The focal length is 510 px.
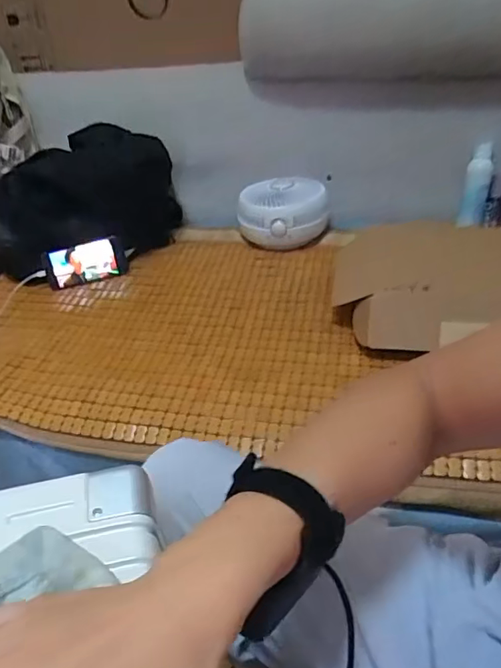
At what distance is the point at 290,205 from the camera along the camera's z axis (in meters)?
1.109

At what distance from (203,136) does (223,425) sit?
2.455 feet

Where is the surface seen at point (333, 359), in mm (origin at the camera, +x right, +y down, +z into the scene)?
(135, 47, 860)

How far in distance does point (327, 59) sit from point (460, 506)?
0.931 meters

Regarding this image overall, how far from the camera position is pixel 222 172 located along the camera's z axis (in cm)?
128.6

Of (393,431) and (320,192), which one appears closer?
(393,431)

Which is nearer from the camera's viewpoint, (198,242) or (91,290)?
(91,290)

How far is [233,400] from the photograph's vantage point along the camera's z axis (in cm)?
77.9

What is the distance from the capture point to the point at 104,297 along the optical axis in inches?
41.75

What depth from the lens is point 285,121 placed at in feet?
4.033

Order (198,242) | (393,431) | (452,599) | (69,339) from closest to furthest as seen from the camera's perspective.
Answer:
(393,431) < (452,599) < (69,339) < (198,242)

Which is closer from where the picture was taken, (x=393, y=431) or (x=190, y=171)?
(x=393, y=431)

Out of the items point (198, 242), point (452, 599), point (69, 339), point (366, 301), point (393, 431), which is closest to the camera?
point (393, 431)

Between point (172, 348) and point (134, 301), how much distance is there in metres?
0.188

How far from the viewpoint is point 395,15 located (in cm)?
111.8

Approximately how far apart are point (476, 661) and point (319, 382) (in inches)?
18.82

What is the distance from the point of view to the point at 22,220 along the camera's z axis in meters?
1.078

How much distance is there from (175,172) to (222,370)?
24.12 inches

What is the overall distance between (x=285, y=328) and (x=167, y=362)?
0.223 meters

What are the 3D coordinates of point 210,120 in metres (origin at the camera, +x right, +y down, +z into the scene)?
(-0.093, -0.464, 1.200)

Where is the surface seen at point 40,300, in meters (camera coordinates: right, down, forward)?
(-0.437, -0.065, 1.061)

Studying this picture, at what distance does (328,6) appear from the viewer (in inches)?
42.32

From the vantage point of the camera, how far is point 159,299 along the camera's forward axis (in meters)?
1.044
